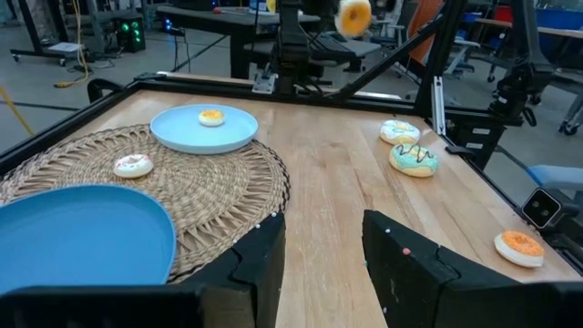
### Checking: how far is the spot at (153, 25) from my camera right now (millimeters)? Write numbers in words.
four thousand nine hundred forty-eight millimetres

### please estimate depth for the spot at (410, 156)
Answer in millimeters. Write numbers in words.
four hundred ninety-four millimetres

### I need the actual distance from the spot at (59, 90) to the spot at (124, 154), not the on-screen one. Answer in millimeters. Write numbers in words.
three thousand sixty-three millimetres

